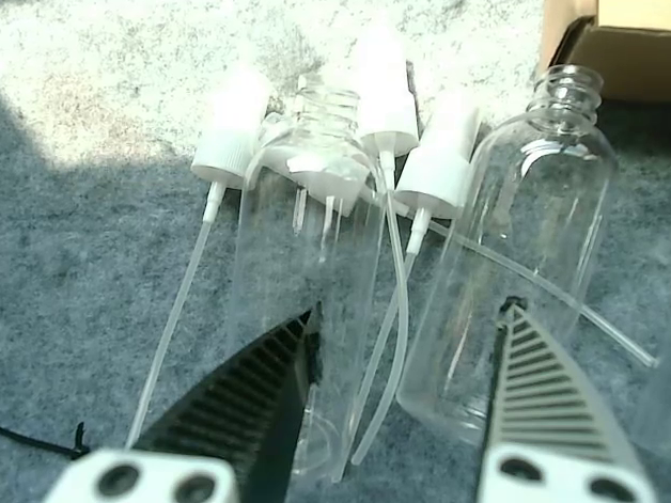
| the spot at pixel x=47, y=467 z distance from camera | 18.3 cm. |
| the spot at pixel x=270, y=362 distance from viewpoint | 11.1 cm. |
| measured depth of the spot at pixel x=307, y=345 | 12.3 cm. |
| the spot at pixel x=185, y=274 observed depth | 18.6 cm. |
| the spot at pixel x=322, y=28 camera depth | 19.2 cm. |
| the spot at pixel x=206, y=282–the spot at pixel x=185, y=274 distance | 0.9 cm. |
